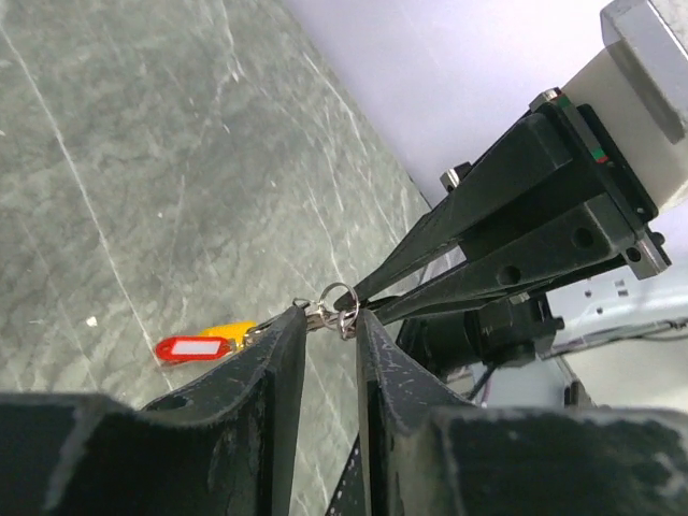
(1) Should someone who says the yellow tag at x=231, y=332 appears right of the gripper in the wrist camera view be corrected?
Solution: Yes.
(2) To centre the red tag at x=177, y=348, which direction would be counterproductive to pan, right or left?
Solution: Right.
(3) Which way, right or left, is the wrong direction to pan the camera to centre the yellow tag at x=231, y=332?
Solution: Right.
